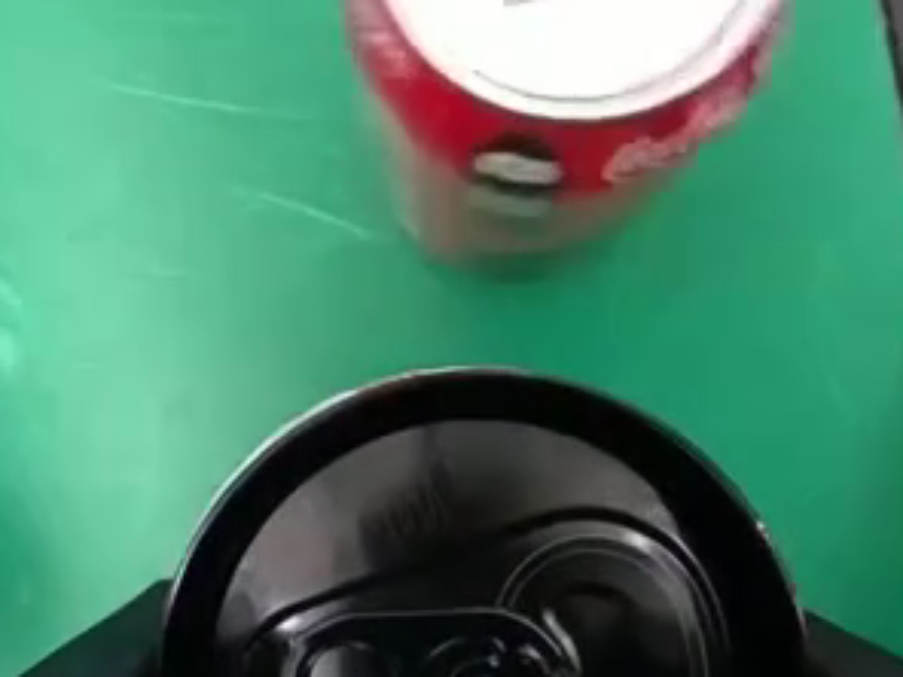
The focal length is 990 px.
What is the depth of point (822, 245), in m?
0.261
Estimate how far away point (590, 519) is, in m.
0.087
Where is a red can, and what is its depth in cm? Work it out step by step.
Location: (562, 19)
Endpoints: (367, 77), (761, 77)
Size in pixels = 761 - 367 = 394 px
Real size ≈ 5.7 cm
Depth = focal length × real size / size in pixels = 990 × 5.7 / 394 = 14.3 cm
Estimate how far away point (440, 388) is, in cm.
8.8
